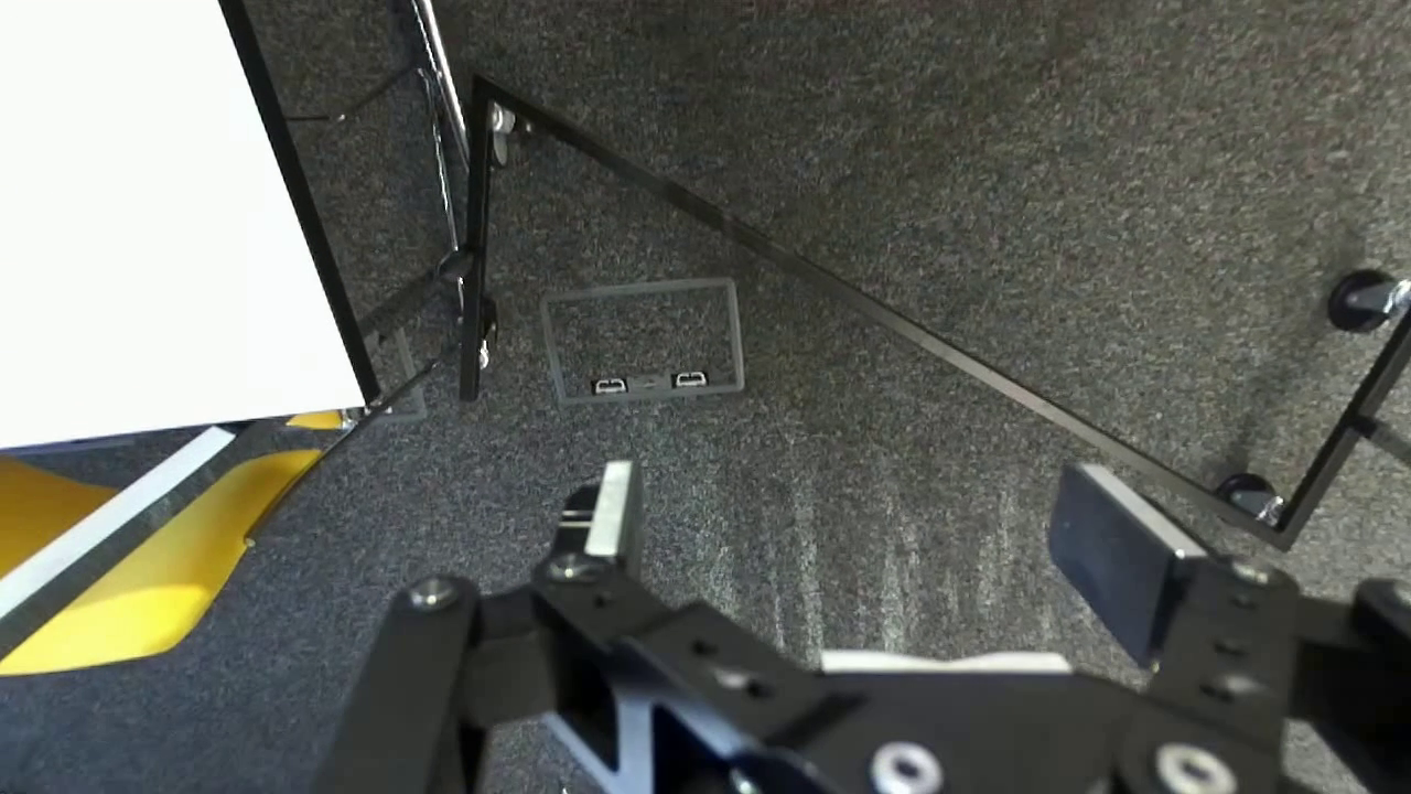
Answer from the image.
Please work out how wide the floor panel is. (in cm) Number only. 21.9
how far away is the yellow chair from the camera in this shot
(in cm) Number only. 68.0
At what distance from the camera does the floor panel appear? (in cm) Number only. 133.5
